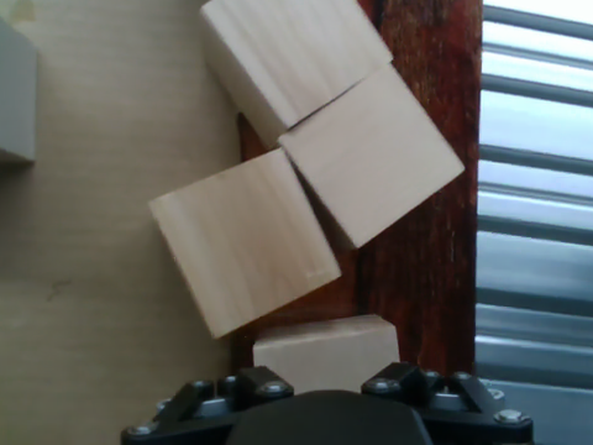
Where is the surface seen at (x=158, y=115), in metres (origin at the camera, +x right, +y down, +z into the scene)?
(-0.069, -0.054, 0.286)

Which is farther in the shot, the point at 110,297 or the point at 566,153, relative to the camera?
the point at 566,153

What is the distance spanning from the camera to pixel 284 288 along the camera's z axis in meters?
0.229

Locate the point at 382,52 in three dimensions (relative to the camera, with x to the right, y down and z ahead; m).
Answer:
(0.037, -0.074, 0.241)

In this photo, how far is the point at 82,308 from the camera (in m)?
0.279

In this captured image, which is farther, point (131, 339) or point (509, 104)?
point (509, 104)

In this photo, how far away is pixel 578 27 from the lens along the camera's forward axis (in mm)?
312

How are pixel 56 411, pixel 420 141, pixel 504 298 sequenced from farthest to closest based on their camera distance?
pixel 504 298 > pixel 56 411 > pixel 420 141

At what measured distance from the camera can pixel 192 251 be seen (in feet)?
0.740

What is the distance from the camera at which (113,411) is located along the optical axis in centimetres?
27.9

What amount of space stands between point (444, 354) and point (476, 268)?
49mm

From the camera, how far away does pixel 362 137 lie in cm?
23.8

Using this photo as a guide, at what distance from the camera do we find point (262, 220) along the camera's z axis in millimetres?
230

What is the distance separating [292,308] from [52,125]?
14.8 cm

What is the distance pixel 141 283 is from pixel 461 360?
171mm

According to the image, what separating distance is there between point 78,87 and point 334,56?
0.430ft

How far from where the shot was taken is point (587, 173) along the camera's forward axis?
308 mm

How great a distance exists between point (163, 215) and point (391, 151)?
0.322 ft

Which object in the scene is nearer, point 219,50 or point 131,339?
point 219,50

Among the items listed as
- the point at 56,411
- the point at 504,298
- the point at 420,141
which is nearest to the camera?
the point at 420,141

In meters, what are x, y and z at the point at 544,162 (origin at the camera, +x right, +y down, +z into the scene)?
(0.140, -0.034, 0.306)

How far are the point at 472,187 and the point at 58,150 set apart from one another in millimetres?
214

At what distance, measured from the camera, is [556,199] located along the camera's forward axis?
305 mm
